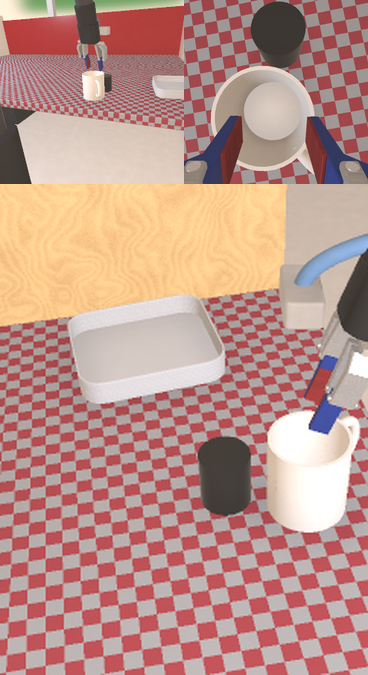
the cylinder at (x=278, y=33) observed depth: 6.0 in
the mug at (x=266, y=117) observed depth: 8.0 in
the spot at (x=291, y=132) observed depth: 7.9 in
